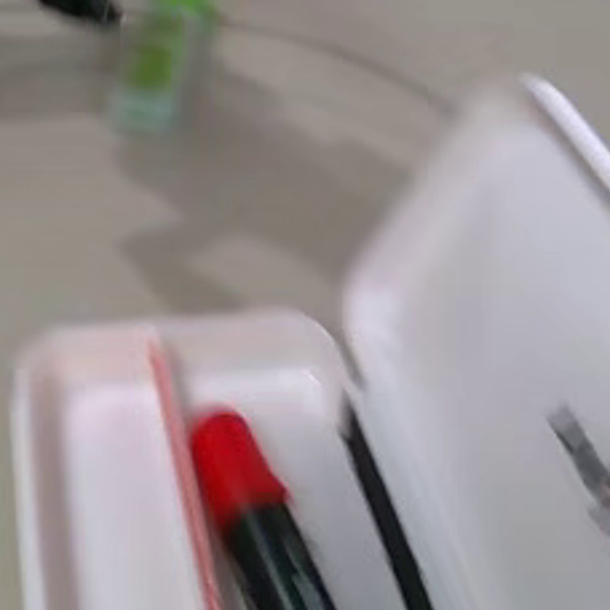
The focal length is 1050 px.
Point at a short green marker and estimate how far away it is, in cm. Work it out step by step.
Pixel: (161, 49)
Opposite edges: (132, 39), (194, 66)
Apparent size = √((194 − 132)² + (66 − 39)²) = 68 px
Physical size ≈ 2.8 cm
Distance from the camera = focal length × physical size / apparent size = 1050 × 2.8 / 68 = 43.2 cm
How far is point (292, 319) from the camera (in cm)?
29.6
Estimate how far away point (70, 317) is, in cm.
31.3
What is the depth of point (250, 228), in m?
0.349
